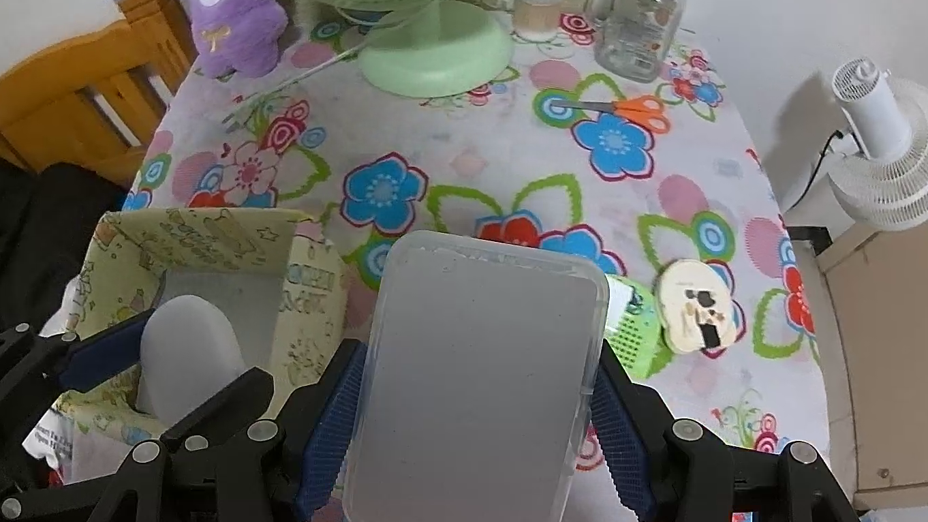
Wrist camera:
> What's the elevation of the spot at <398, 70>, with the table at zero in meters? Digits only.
0.017
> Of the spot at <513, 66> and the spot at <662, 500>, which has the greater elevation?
spot at <662, 500>
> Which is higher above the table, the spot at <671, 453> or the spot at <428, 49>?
spot at <671, 453>
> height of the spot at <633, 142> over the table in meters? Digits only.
0.000
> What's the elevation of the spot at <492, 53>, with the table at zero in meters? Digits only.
0.016
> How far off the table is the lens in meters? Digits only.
0.298
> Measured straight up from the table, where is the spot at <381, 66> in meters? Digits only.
0.015
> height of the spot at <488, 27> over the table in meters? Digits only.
0.021
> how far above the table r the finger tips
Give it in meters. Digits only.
0.166
